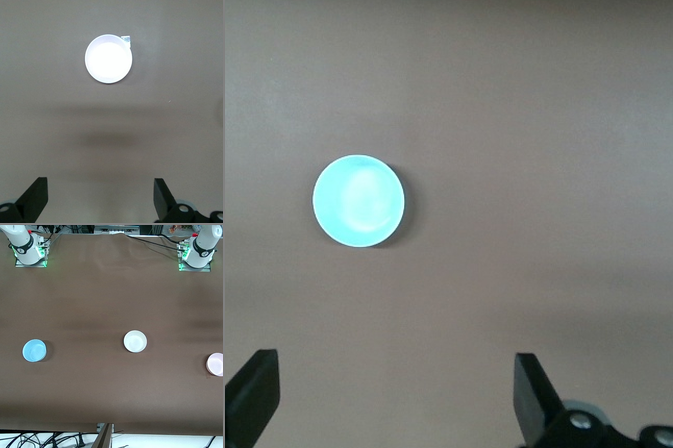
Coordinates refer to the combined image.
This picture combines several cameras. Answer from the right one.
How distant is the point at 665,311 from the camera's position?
1.874 ft

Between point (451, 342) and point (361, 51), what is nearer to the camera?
point (361, 51)

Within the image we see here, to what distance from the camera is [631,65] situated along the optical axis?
0.534 meters

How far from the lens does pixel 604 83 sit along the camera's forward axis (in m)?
0.537

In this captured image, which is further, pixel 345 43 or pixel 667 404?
pixel 667 404

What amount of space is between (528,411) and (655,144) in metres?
0.512

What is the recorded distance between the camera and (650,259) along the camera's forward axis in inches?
22.18

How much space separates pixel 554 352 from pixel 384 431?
0.278 metres

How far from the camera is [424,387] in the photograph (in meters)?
0.589

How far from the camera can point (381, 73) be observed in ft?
1.768

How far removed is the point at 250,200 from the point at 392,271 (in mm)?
228

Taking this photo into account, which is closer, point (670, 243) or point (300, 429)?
point (670, 243)

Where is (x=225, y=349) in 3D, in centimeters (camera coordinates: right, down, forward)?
(-33.6, 18.9, 58.8)

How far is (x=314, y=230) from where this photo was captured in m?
0.565

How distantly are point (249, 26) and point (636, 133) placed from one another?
0.545 metres

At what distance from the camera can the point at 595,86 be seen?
538 mm

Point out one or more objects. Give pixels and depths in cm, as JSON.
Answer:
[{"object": "blue bowl", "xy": [358, 201], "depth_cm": 55.5}]

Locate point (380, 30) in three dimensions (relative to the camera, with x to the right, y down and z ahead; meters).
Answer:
(-0.092, -0.261, 0.532)
